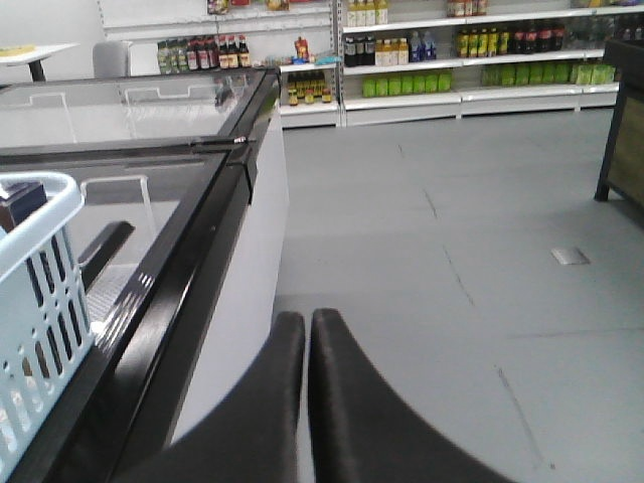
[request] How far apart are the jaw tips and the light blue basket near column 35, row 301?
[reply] 29.3 centimetres
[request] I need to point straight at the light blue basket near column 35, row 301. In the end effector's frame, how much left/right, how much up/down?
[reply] left: 18.5 centimetres; down: 10.7 centimetres
